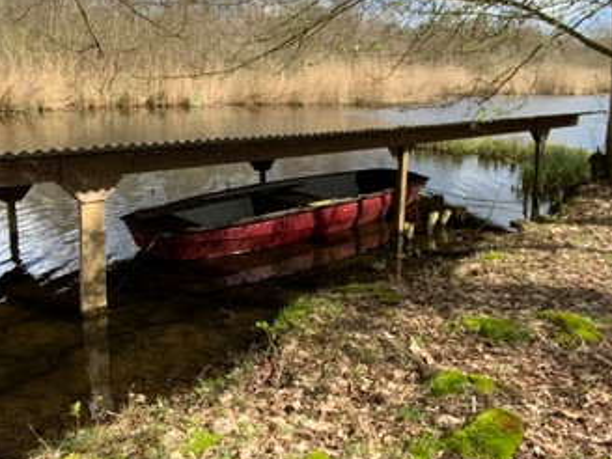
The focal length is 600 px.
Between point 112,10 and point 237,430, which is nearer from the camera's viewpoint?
point 237,430

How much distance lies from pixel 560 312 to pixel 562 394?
5.22ft

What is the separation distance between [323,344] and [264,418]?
143cm

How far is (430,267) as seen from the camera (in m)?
9.05

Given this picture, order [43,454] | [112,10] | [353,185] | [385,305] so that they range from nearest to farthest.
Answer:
[43,454]
[385,305]
[353,185]
[112,10]

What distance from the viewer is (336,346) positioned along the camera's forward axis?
215 inches

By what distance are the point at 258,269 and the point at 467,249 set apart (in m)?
3.73

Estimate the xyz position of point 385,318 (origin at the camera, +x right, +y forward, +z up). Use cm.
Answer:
(80, 613, -87)

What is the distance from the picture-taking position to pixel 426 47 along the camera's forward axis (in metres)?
6.78

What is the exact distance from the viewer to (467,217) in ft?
42.9

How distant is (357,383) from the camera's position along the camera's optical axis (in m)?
4.65

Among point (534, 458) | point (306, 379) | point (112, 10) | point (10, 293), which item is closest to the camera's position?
point (534, 458)

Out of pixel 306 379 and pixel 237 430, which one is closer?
pixel 237 430

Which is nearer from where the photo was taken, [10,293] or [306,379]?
[306,379]

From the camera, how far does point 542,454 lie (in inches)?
139

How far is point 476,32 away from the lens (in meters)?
6.41

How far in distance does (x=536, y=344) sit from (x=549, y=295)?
4.75ft

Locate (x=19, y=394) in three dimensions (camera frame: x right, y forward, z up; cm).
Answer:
(-267, 569, -151)

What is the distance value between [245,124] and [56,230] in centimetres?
1350

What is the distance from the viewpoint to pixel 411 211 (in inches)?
511

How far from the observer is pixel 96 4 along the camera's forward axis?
26.2 m

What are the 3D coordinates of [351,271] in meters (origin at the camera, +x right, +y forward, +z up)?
(0.72, 9.46, -0.62)

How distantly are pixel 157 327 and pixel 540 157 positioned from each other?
10.4 meters
